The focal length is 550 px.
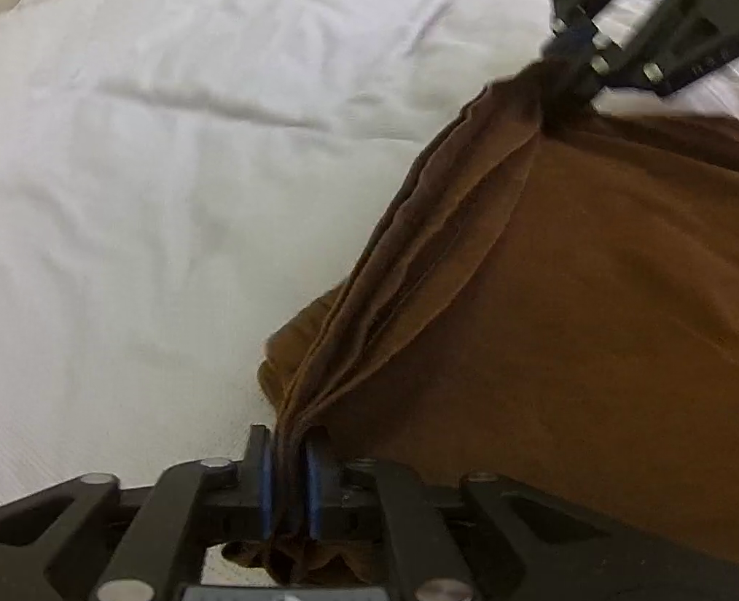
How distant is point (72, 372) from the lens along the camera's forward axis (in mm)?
234

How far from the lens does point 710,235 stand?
211mm

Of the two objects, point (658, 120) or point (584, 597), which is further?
point (658, 120)

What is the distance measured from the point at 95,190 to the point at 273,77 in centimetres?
17.1

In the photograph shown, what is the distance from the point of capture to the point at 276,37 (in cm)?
47.1

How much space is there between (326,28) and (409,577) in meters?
0.504

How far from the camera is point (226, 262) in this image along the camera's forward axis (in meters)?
0.273

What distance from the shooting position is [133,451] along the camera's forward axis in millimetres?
204

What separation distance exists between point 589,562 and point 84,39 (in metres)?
0.751

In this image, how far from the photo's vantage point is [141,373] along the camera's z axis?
231 millimetres

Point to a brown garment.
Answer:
(624, 308)

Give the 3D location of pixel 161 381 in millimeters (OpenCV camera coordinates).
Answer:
(-92, 36, 227)

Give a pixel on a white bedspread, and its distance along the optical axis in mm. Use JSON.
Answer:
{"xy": [77, 169], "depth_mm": 362}

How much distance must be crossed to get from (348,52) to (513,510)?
1.421 ft

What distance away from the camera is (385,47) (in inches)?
17.33

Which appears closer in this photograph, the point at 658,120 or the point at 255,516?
the point at 255,516

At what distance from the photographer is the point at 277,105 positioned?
386 mm

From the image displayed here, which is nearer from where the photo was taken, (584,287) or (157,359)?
(584,287)

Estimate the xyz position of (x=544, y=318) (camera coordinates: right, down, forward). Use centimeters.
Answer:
(6.3, 0.6, 18.9)
